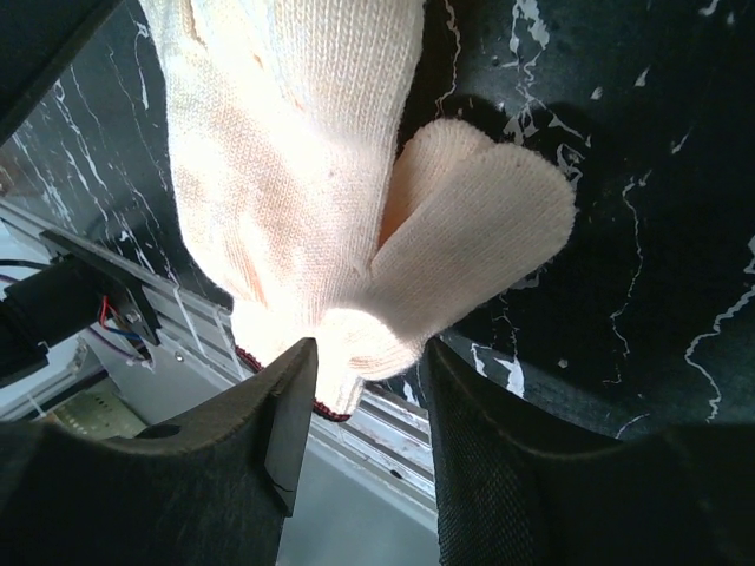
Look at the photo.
Distance from the fingertips to the cream glove at (352, 258): 3.1 centimeters.
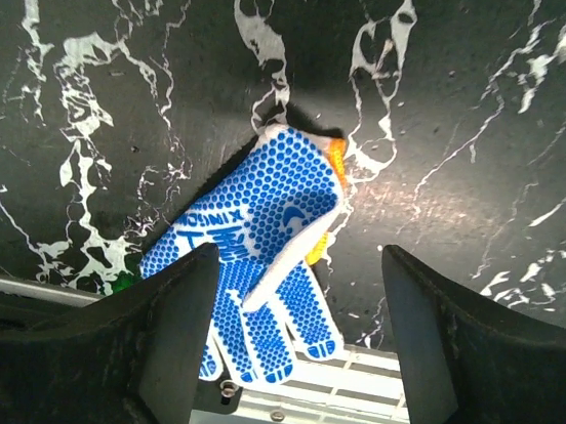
Distance from the fingertips to the blue-dotted white glove at (274, 208): 5.2 centimeters.
